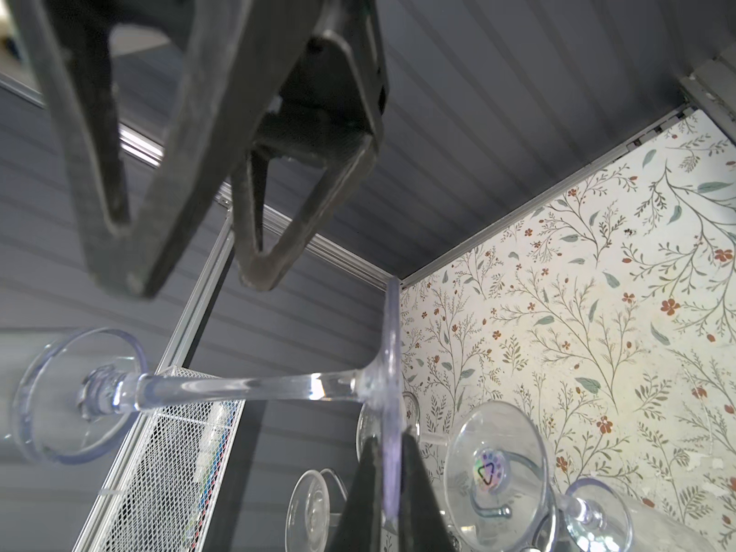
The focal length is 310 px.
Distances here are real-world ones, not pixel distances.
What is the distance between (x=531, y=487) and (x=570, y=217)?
503 millimetres

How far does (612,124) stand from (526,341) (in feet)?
1.286

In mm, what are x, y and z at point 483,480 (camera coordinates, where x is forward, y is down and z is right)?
(170, 108, 66)

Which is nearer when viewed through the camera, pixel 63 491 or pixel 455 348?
pixel 63 491

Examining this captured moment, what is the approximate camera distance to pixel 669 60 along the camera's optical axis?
43.7cm

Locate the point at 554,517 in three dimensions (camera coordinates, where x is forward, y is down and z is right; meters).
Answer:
(0.143, 0.110, 0.091)

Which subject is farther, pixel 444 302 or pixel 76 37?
pixel 444 302

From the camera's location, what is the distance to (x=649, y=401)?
35.0cm

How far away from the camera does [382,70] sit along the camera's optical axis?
0.394ft

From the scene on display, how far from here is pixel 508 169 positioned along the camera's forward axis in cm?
61.3

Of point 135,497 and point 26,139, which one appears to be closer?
point 135,497

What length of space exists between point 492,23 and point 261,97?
1.683 ft

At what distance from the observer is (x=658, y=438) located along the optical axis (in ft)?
1.090

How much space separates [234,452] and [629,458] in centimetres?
59.4

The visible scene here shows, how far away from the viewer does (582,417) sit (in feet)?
1.319

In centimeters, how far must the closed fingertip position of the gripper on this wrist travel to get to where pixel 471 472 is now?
11.6

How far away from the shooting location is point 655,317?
374mm

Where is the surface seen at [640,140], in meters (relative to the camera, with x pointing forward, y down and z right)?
(0.494, -0.217, 0.464)

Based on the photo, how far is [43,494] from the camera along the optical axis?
1.380ft

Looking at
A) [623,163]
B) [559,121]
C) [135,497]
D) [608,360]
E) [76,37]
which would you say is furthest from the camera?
[559,121]

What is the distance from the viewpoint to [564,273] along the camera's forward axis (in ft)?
1.623

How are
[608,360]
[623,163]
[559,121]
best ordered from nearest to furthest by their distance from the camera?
[608,360]
[623,163]
[559,121]

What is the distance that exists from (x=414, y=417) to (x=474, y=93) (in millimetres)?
586

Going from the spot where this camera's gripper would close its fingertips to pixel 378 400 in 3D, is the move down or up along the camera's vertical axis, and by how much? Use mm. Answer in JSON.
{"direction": "up", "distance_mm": 20}

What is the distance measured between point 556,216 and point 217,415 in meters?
0.647

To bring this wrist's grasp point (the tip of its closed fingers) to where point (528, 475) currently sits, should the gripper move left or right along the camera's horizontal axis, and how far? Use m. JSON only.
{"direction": "right", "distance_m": 0.077}

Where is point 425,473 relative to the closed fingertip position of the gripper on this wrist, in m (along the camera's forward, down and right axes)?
(-0.019, -0.006, 0.008)
